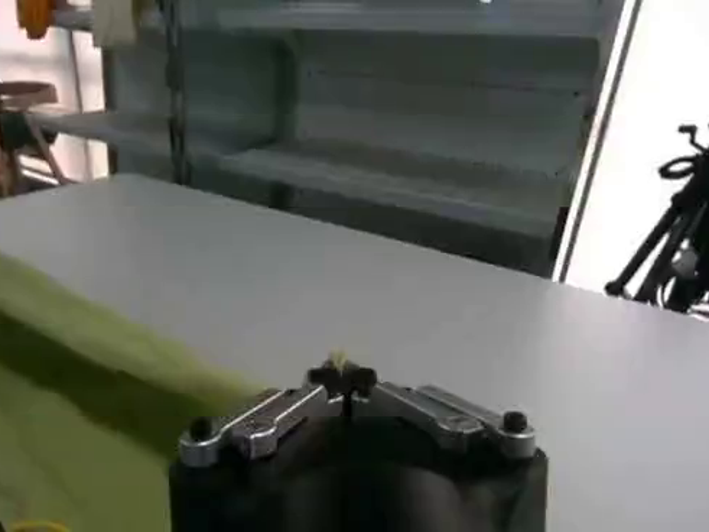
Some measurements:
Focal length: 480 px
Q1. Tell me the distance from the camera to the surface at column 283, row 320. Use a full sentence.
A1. The camera is separated from the surface at column 283, row 320 by 0.441 m.

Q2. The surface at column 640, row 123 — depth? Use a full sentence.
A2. From the lens, the surface at column 640, row 123 is about 1.174 m away.

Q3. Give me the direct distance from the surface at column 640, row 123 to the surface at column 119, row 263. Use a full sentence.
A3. The straight-line distance between the surface at column 640, row 123 and the surface at column 119, row 263 is 1.195 m.

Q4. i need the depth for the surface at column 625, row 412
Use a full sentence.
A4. The surface at column 625, row 412 sits 0.356 m from the camera.

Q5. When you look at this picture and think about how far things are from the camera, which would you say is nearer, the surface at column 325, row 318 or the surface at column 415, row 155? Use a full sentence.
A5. Between the surface at column 325, row 318 and the surface at column 415, row 155, the one that comes first in depth is the surface at column 325, row 318.

